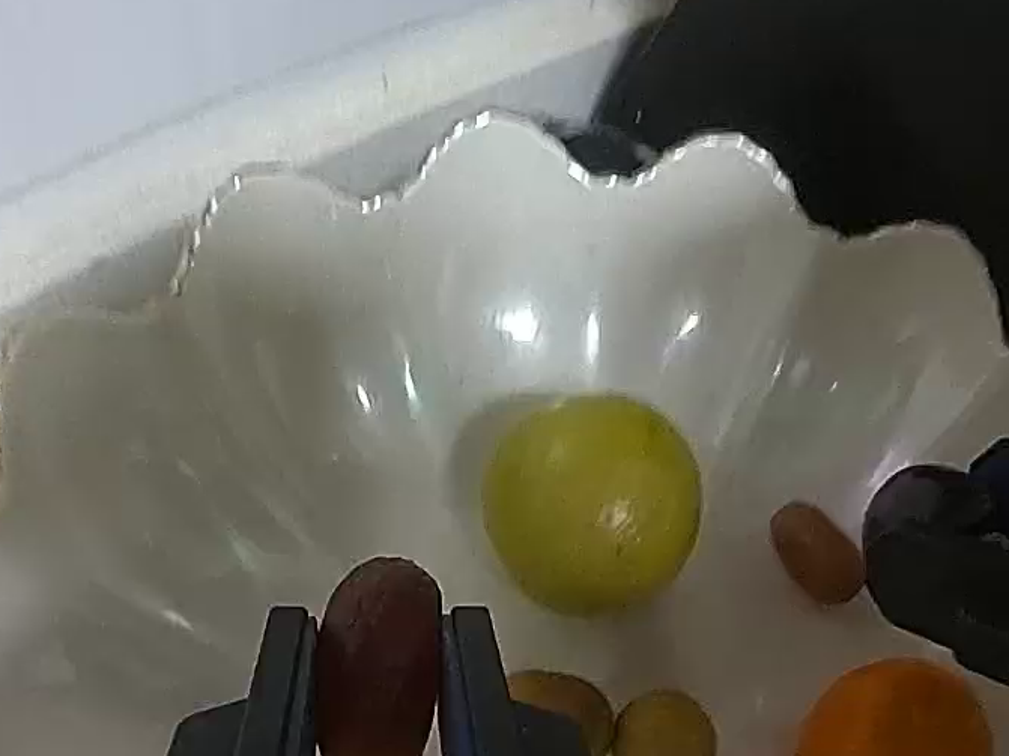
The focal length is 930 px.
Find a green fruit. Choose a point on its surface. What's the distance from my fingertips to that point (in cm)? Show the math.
Where the fingertips would meet: at (374, 640), depth ≈ 13.1 cm
Green fruit: at (591, 493), depth ≈ 18.1 cm
Ahead = object depth - fingertip depth = 18.1 - 13.1 = 5.0 cm
Right of the fingertips ≈ 4.3 cm
Down from the fingertips ≈ -1.6 cm
Total distance = √(ahead² + right² + down²) = √(5.0² + 4.3² + (-1.6)²) = 6.8 cm
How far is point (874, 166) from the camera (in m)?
0.219
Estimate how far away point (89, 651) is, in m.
0.172
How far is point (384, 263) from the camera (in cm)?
21.5
